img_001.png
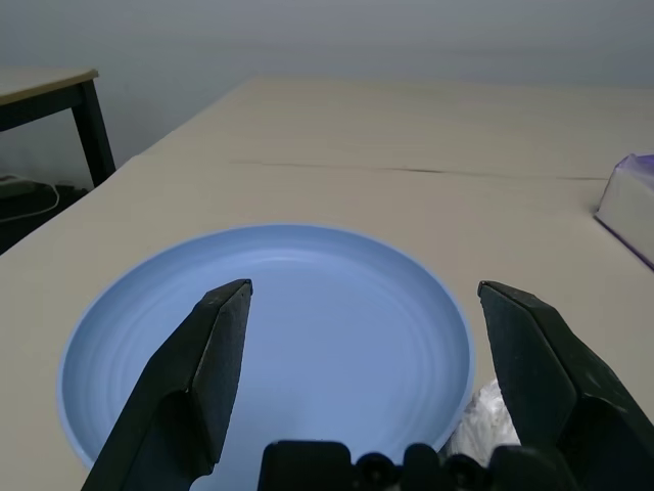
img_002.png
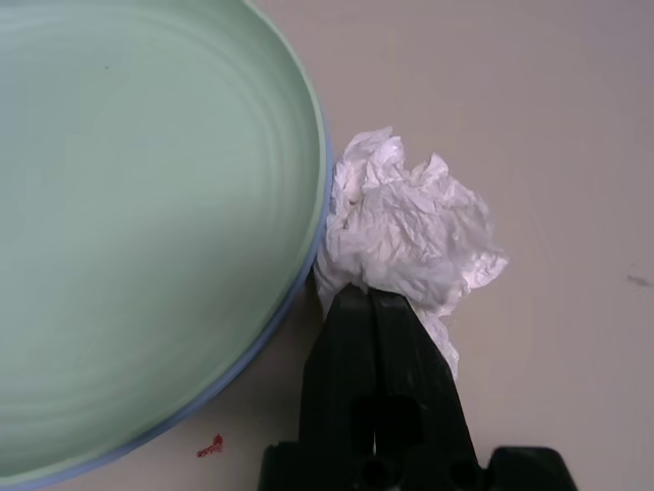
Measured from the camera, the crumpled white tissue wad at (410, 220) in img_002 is 115 millimeters away.
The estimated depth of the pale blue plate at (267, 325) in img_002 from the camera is 133 millimeters.
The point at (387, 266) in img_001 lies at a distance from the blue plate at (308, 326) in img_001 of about 67 millimeters.
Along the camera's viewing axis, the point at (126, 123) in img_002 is 168 millimeters out.
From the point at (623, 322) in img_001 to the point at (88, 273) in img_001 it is 347 millimeters.
